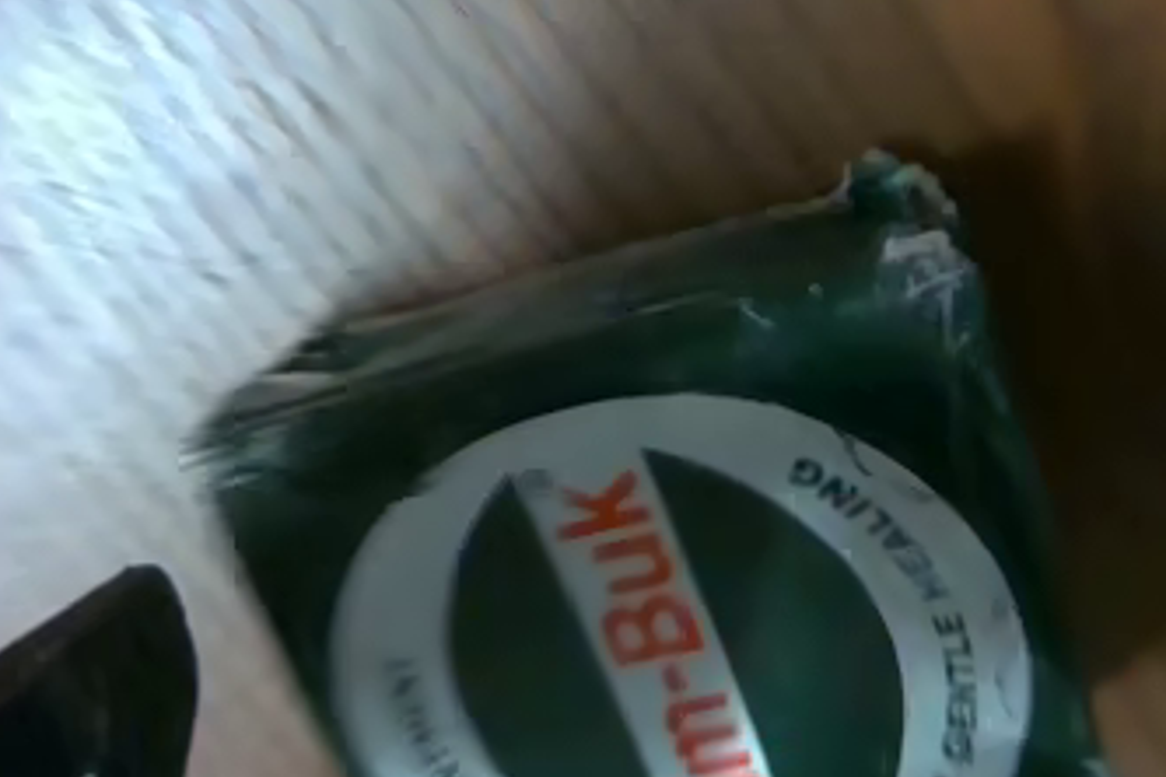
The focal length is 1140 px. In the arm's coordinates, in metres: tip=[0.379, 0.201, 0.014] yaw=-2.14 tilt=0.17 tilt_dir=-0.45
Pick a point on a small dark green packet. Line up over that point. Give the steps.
Small dark green packet: pixel (632, 505)
Spot straight below the gripper: (670, 639)
Gap right in the image ≈ -0.002 m
Gap up in the image ≈ 0.016 m
Image right, in the arm's axes = (cos(yaw), sin(yaw)) = (cos(-2.14), sin(-2.14)) = (-0.539, -0.842)
Image up, in the arm's axes = (-sin(yaw), cos(yaw)) = (0.842, -0.539)
Move = gap right × image right + gap up × image up = -0.002 × (-0.539, -0.842) + 0.016 × (0.842, -0.539) = (0.015, -0.007) m
Target = tip + move = (0.379, 0.201) + (0.015, -0.007) = (0.394, 0.194) m
Length of the move = √(0.015² + (-0.007)²) = 0.017 m
Lined up before the move (within 0.02 m)? 0.017 < 0.02, so yes
